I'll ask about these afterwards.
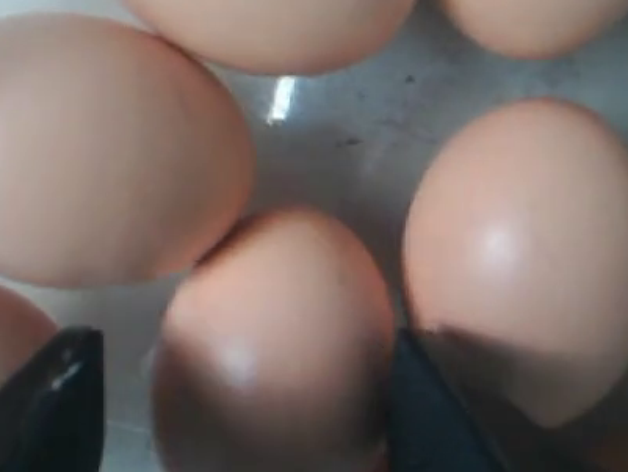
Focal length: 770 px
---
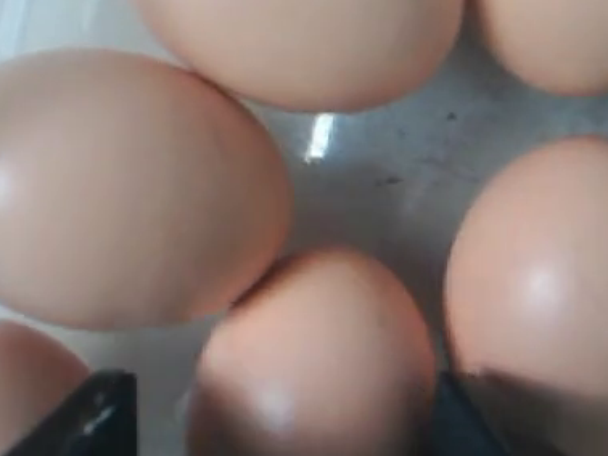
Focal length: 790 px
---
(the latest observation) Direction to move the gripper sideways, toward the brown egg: left.
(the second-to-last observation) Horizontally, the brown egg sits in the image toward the left.
